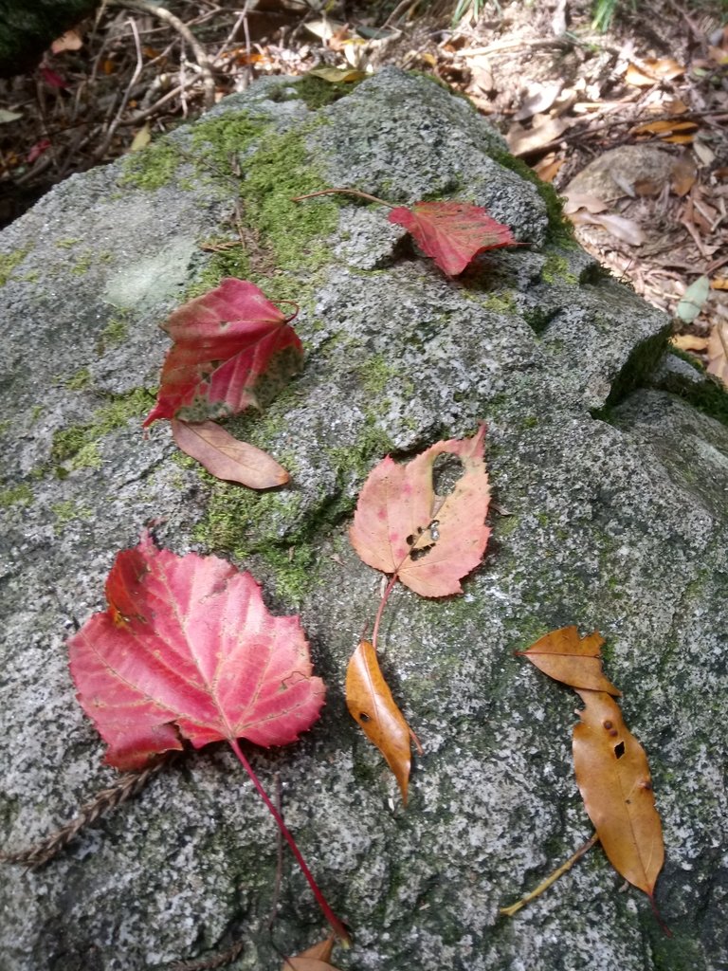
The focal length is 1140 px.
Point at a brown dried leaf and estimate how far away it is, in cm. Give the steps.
Position in the image: (617, 792)
Opposite edges: (589, 692), (650, 896)
Apparent size = √((650 − 589)² + (896 − 692)²) = 213 px
Real size ≈ 5.9 cm
Depth = focal length × real size ÷ apparent size = 1140 × 5.9 ÷ 213 = 31.6 cm
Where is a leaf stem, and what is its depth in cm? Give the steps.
Position in the image: (294, 849)
Opposite edges: (232, 738), (347, 945)
Apparent size = √((347 − 232)² + (945 − 738)²) = 237 px
Real size ≈ 6.2 cm
Depth = focal length × real size ÷ apparent size = 1140 × 6.2 ÷ 237 = 29.8 cm
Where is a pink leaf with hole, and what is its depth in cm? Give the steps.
Position in the image: (426, 520)
Opposite edges: (391, 572), (483, 425)
Apparent size = √((483 − 391)² + (572 − 425)²) = 173 px
Real size ≈ 5.4 cm
Depth = focal length × real size ÷ apparent size = 1140 × 5.4 ÷ 173 = 35.6 cm
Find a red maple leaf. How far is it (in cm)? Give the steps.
Position in the image: (193, 665)
Opposite edges: (106, 583), (345, 930)
Apparent size = √((345 − 106)² + (930 − 583)²) = 421 px
Real size ≈ 11.7 cm
Depth = focal length × real size ÷ apparent size = 1140 × 11.7 ÷ 421 = 31.7 cm
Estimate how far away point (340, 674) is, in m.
0.33
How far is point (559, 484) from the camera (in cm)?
36.2
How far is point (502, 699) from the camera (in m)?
0.33
